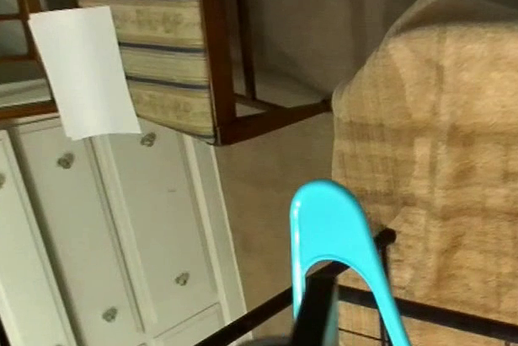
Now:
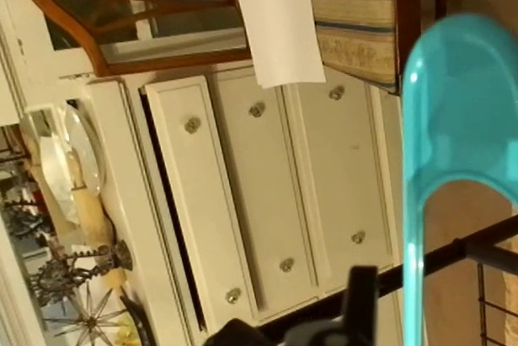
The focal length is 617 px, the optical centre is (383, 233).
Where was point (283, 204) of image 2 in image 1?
[101, 253]
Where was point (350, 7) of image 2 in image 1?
[163, 64]
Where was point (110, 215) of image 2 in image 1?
out of view
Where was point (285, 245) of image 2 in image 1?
[106, 296]
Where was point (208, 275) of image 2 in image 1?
[25, 335]
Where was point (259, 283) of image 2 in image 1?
[81, 336]
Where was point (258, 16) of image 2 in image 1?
[63, 71]
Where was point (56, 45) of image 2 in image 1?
out of view
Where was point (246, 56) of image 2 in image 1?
[51, 109]
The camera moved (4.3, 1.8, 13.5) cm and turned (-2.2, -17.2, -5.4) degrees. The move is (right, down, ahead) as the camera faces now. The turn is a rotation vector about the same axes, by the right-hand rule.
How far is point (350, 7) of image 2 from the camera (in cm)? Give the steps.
In image 1: (163, 64)
Lens distortion: small
With the camera's turn undone = (163, 64) rotated by (2.2, 17.2, 5.4) degrees = (372, 37)
Parallax in y = 37 - 7 = 30 px
Pixels from centre = 37 - 233 = -196 px
Depth = (focal length * move down - pixels from centre * move ahead) / parallax = (617 * 1.8 - (-196) * 13.5) / 30 = (1110.6 - (-2646)) / 30 = 3756.6 / 30 = 125.2 cm
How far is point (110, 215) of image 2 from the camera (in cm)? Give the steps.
In image 1: out of view, so can't triangulate
Estimated depth: about 157.8 cm
